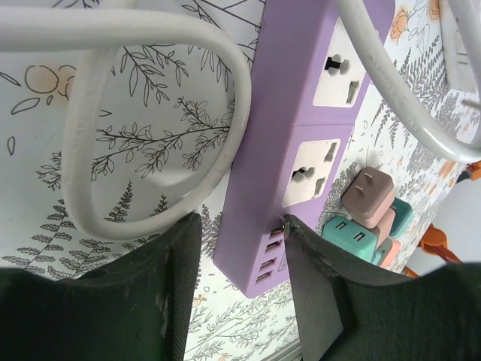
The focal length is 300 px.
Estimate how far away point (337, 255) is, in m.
0.09
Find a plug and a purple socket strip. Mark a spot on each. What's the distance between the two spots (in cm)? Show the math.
Plug: pixel (368, 197), depth: about 24.4 cm
Purple socket strip: pixel (297, 28), depth: about 10.9 cm
Difference in the image plane: about 11.2 cm
Depth difference = 24.4 - 10.9 = 13.5 cm
Total distance = sqrt(difference in the image plane^2 + depth difference^2) = sqrt(11.2^2 + 13.5^2) = 17.5 cm
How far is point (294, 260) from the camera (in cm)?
11.2
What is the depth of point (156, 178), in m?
0.13
